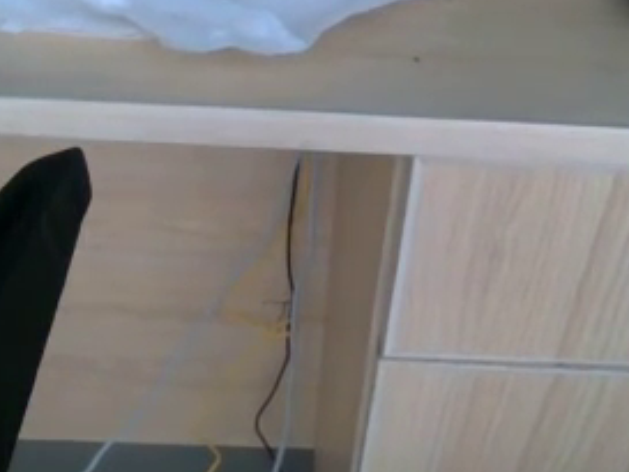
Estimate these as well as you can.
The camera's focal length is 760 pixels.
(1) Would you say pixel (524,282) sits under 6 inches away from the camera?
Solution: no
(2) Would you say pixel (381,233) sits under 36 inches away from the camera?
Solution: yes
(3) Would you say pixel (270,360) sits under 20 inches away from the camera?
Solution: no
